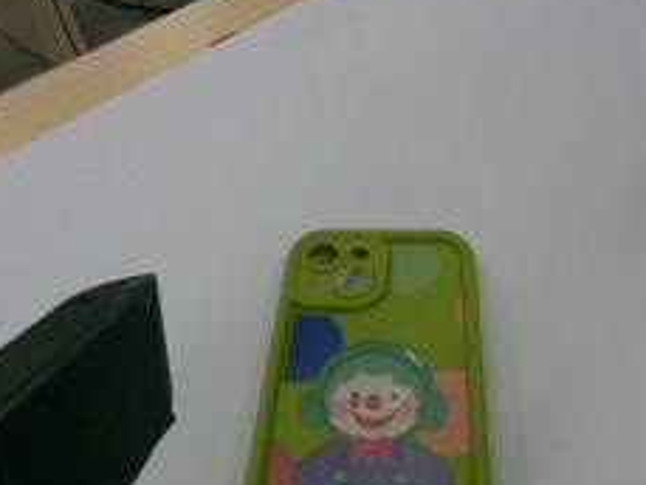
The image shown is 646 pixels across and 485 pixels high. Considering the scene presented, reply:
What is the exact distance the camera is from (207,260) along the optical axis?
0.903 feet

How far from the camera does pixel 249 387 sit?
0.228 m

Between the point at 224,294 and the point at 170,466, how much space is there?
7.4 centimetres

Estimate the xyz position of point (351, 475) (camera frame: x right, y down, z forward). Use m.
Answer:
(0.009, 0.072, 0.189)

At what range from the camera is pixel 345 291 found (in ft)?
0.773

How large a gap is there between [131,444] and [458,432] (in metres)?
0.137

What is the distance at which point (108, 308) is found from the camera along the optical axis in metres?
0.082

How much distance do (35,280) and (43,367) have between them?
0.748ft

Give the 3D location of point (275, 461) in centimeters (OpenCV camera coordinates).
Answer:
(-1.5, 6.9, 19.6)

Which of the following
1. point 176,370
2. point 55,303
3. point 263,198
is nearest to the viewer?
point 176,370

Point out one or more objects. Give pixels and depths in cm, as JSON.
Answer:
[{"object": "green phone case", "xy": [376, 430], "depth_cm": 19.8}]

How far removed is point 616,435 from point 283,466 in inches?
4.42

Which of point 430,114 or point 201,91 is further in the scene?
point 201,91

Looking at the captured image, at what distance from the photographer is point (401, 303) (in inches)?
9.13

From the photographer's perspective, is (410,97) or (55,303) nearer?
(55,303)

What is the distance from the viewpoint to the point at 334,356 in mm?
219

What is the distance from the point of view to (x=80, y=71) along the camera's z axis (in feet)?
1.440

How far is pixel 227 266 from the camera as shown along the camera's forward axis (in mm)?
271
